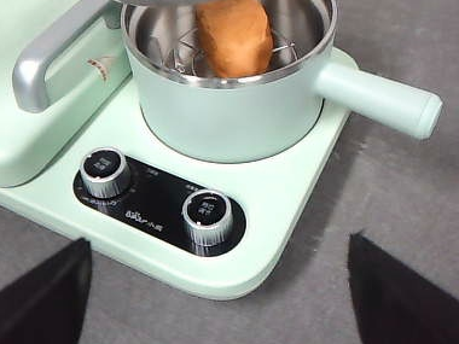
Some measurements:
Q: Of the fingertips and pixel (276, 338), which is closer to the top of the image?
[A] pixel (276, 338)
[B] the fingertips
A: [B] the fingertips
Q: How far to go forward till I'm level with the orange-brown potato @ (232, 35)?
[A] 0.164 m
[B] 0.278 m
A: [B] 0.278 m
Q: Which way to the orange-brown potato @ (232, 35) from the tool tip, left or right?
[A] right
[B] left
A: [A] right
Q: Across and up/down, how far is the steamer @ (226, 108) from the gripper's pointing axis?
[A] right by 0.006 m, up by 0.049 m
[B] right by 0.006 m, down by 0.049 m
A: [B] right by 0.006 m, down by 0.049 m
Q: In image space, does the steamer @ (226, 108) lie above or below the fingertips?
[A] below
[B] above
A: [B] above
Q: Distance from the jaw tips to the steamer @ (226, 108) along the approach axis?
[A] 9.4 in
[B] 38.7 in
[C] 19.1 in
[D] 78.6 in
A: [A] 9.4 in
